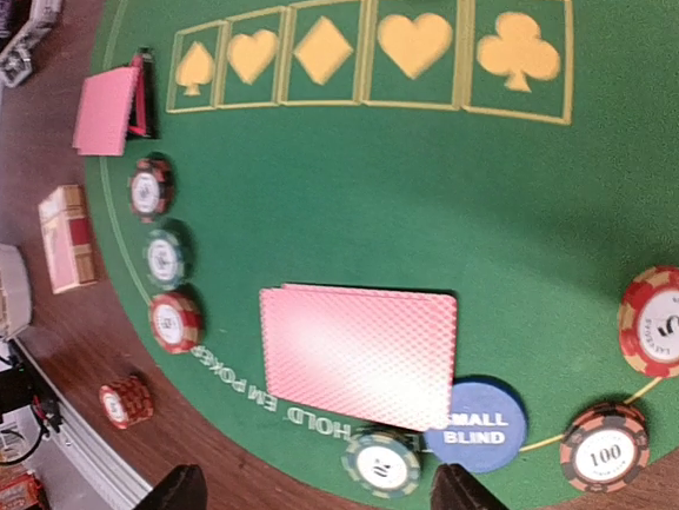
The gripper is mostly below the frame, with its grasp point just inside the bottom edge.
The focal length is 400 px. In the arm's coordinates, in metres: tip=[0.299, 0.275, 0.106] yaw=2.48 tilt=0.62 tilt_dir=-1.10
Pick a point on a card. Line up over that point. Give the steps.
Card: at (197, 48)
Going straight down, the gripper lands at: (430, 369)
Offset right in the image ≈ -0.139 m
Offset up in the image ≈ 0.174 m
Image right, in the arm's axes = (cos(yaw), sin(yaw)) = (cos(2.48), sin(2.48)) = (-0.789, 0.614)
Image up, in the arm's axes = (-sin(yaw), cos(yaw)) = (-0.614, -0.789)
Move = offset right * image right + offset up * image up = -0.139 * (-0.789, 0.614) + 0.174 * (-0.614, -0.789) = (0.003, -0.223) m
New position = tip + move = (0.299, 0.275) + (0.003, -0.223) = (0.302, 0.052) m
Distance to move = sqrt(0.003^2 + (-0.223)^2) = 0.223 m
Lined up before the move (within 0.02 m)? 0.223 >= 0.02, so no
